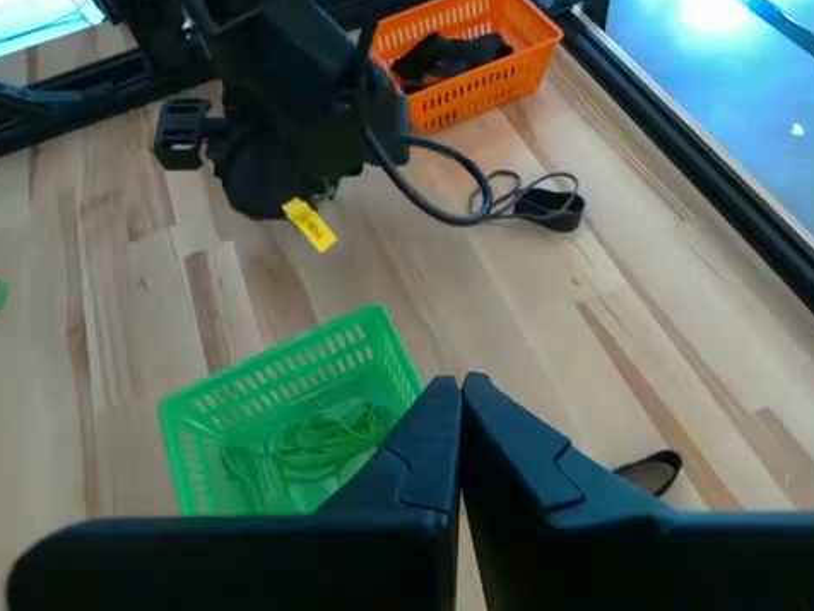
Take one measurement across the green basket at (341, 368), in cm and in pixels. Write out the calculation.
True size ≈ 15.0 cm
Edge pixels: (175, 483), (416, 373)
Size in pixels = √((416 - 175)² + (483 - 373)²) = 265 px
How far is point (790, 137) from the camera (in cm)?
154.4
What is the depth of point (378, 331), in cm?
36.2
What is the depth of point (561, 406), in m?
0.367
